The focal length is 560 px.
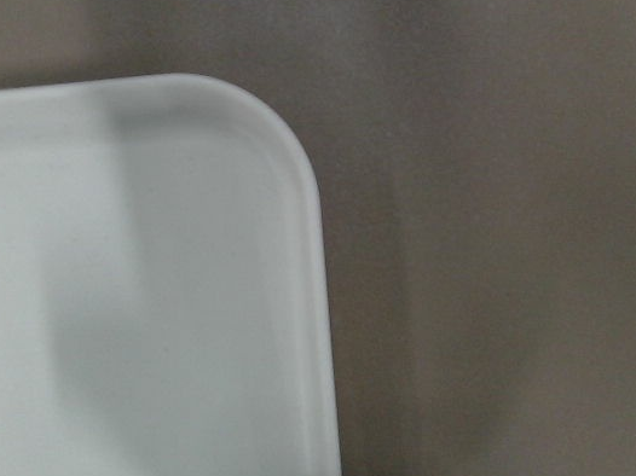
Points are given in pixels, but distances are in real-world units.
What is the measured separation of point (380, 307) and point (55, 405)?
91 mm

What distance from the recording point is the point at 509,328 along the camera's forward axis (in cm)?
15.0

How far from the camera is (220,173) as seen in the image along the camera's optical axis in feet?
0.477

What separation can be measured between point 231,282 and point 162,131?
44 mm

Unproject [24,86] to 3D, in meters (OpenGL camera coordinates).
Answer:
(-0.079, 0.041, -0.145)

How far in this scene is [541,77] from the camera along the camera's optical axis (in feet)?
0.478

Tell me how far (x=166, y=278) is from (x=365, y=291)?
0.053 metres

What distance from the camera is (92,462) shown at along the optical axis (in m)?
0.149

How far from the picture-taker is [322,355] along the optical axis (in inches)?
5.80

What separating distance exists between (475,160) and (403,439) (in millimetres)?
77

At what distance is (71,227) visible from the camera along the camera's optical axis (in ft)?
0.476

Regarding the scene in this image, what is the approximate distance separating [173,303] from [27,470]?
0.060m

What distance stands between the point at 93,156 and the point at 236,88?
1.64 inches

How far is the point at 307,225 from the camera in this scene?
0.145 metres

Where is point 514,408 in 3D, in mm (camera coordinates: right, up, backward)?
(52, -45, -152)

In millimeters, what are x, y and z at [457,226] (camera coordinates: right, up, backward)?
(37, 3, -148)

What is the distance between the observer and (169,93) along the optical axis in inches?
5.54

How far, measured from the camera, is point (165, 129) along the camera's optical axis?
0.473 ft
